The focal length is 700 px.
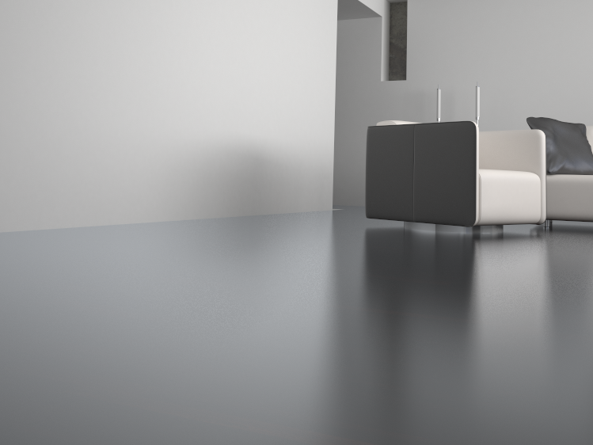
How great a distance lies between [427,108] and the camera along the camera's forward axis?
25.9 ft

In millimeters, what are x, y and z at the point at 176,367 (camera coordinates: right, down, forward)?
(-182, 214, 1103)

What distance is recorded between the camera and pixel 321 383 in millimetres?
1039

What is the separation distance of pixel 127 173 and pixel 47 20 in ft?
3.38

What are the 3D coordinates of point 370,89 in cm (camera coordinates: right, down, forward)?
(89, -158, 818)

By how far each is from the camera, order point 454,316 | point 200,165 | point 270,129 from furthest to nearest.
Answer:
point 270,129, point 200,165, point 454,316

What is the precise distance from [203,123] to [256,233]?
135 centimetres

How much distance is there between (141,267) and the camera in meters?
2.24

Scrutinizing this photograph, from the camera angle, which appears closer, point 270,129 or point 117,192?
point 117,192

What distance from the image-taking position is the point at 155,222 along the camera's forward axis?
14.2ft

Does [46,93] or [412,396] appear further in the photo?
[46,93]

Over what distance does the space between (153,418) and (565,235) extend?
3.86 metres

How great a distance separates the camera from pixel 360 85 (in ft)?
27.0

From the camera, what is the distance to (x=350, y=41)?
27.1 feet

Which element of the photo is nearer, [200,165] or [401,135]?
[401,135]

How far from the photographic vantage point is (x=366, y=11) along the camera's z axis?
7832mm

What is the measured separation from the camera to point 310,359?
117 cm

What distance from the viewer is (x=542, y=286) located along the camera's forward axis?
6.84 ft

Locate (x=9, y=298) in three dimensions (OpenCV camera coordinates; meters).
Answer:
(-0.65, 0.17, 1.63)

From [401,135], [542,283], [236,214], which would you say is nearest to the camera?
[542,283]

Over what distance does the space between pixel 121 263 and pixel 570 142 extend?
13.1 feet

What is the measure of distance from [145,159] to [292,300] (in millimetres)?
2745

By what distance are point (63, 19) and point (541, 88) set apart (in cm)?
544
